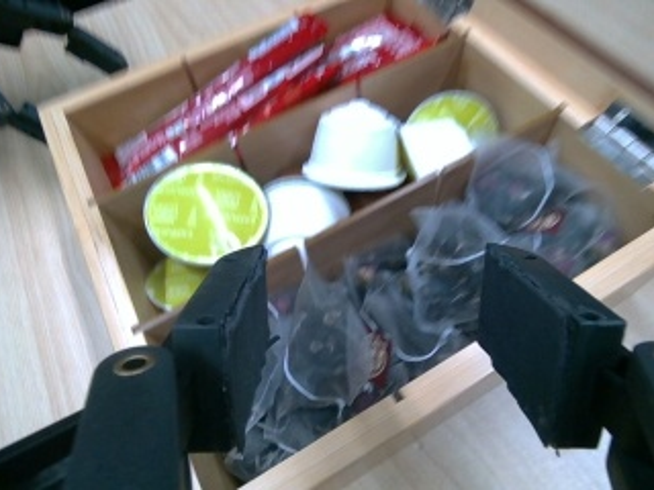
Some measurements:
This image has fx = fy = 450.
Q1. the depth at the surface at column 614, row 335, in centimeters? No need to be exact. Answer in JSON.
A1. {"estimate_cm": 7}

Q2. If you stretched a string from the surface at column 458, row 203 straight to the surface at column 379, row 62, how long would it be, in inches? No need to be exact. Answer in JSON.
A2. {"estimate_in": 4}

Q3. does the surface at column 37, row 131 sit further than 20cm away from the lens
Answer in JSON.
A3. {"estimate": true}

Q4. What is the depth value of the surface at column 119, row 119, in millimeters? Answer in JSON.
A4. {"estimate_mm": 248}

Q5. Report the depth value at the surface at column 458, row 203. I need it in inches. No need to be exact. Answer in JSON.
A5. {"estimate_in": 8}

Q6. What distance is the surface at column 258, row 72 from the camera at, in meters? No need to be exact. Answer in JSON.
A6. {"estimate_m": 0.25}

